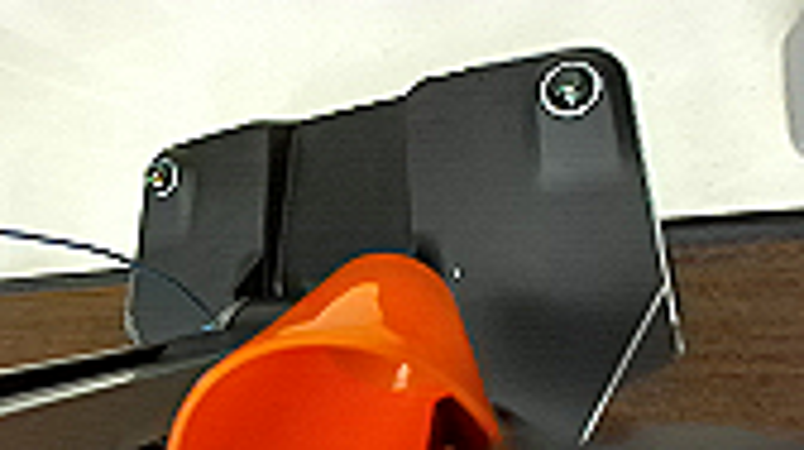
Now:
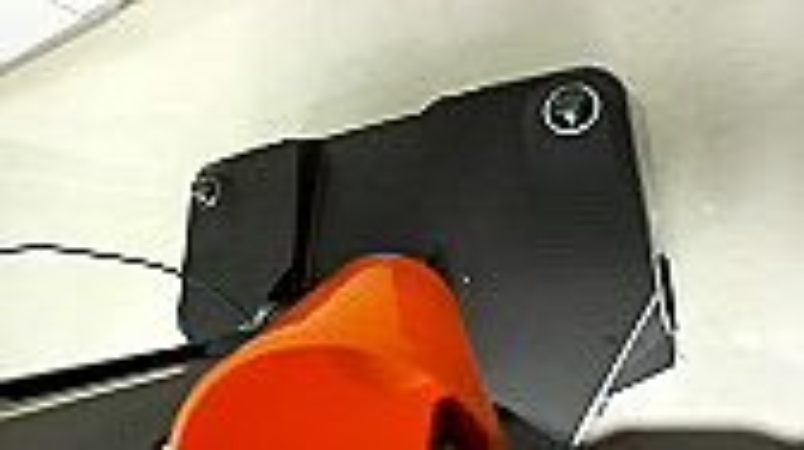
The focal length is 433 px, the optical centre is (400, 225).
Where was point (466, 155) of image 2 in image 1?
[456, 139]
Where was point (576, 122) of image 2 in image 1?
[576, 103]
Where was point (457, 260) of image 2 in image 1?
[448, 255]
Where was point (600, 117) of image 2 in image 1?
[600, 97]
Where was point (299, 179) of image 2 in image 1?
[269, 165]
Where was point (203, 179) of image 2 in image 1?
[158, 164]
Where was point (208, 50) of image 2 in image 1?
[164, 28]
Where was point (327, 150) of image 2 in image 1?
[300, 136]
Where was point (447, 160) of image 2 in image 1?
[435, 145]
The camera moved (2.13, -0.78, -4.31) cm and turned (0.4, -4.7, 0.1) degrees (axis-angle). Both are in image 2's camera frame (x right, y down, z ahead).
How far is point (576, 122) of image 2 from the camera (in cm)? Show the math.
In image 1: (576, 103)
Lens distortion: small
Corrected for the turn = (576, 103) rotated by (-0.4, 4.7, -0.1) degrees = (618, 101)
Parallax in x = 618 - 576 = 42 px
Pixels from centre = 618 - 400 = 218 px
Depth = (focal length × move right - pixels from centre × move ahead) / parallax = (433 × 2.13 - 218 × (-4.31)) / 42 = (922.29 - (-939.58)) / 42 = 1861.87 / 42 = 44.3 cm
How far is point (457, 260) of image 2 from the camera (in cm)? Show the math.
In image 1: (448, 255)
Lens distortion: small
Corrected for the turn = (448, 255) rotated by (-0.4, 4.7, -0.1) degrees = (484, 258)
Parallax in x = 484 - 457 = 27 px
Pixels from centre = 484 - 400 = 84 px
Depth = (focal length × move right - pixels from centre × move ahead) / parallax = (433 × 2.13 - 84 × (-4.31)) / 27 = (922.29 - (-362.04)) / 27 = 1284.33 / 27 = 47.6 cm
